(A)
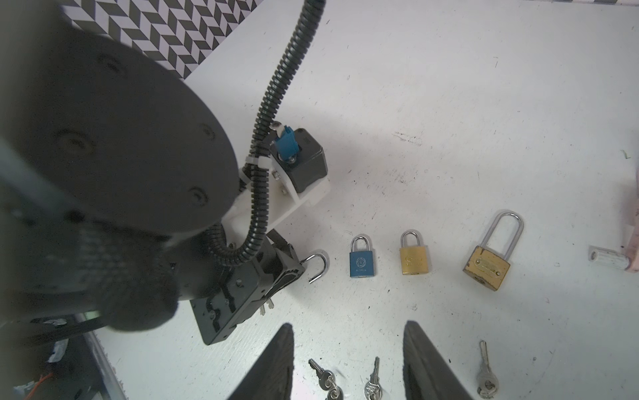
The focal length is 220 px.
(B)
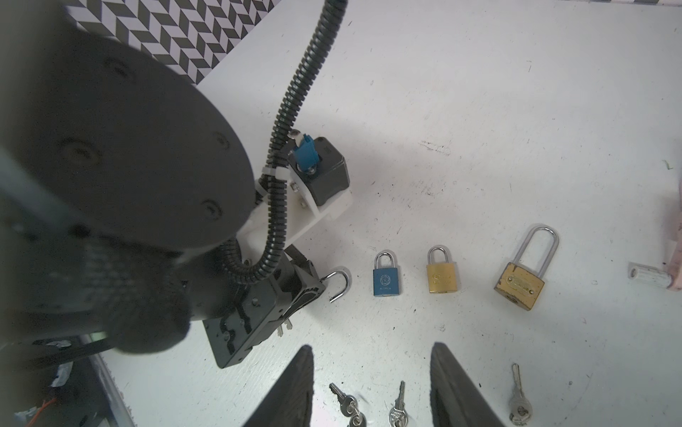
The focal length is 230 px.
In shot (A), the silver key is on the right.
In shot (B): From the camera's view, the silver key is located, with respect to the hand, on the right.
